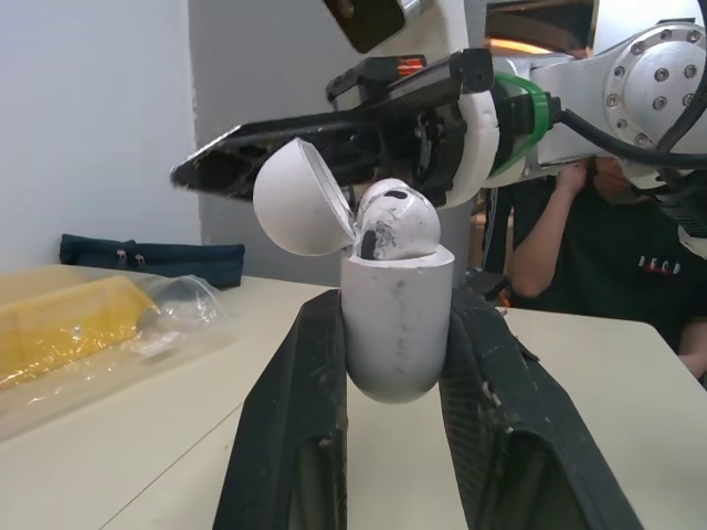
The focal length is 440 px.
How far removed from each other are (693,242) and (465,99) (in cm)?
18.1

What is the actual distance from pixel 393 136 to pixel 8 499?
1.013ft

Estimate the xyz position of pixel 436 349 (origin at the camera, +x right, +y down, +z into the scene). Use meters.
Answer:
(0.015, 0.015, 0.078)

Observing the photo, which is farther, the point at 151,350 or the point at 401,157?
the point at 151,350

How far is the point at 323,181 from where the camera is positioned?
0.273 ft

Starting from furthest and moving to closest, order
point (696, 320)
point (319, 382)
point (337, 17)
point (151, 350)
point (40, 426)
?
1. point (696, 320)
2. point (151, 350)
3. point (40, 426)
4. point (337, 17)
5. point (319, 382)

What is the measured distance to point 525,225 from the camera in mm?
920

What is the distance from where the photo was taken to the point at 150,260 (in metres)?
0.622

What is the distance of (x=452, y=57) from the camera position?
0.140m

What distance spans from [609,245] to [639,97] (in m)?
0.776

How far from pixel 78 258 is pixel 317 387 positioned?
69.4 centimetres

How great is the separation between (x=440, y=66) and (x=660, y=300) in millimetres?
954

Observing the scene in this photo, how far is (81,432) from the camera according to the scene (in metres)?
0.320

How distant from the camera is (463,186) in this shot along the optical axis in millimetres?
178

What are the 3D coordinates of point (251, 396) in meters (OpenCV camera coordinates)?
(-0.016, 0.020, 0.065)

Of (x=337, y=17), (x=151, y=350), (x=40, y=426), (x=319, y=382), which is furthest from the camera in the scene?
(x=151, y=350)

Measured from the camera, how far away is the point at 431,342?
77mm

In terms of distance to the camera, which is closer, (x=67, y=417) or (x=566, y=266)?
(x=67, y=417)

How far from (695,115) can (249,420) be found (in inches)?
8.98

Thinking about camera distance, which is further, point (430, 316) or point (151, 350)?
point (151, 350)

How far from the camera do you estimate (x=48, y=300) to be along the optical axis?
43.4cm

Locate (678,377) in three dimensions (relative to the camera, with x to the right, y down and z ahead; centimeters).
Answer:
(31.6, 10.7, 40.6)

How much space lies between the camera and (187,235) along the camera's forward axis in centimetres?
84.9
